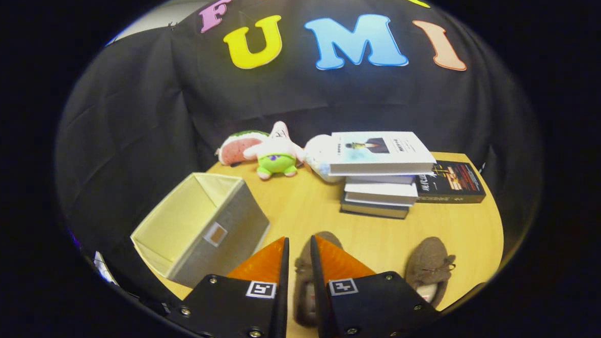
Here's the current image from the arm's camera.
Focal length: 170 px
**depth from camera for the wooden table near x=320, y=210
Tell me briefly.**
The estimated depth of the wooden table near x=320, y=210 from the camera is 16.2 inches.

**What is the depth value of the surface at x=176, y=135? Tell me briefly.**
Measured from the camera, the surface at x=176, y=135 is 33.7 inches away.

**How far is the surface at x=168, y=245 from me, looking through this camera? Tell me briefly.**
The surface at x=168, y=245 appears at a camera distance of 10.5 inches.

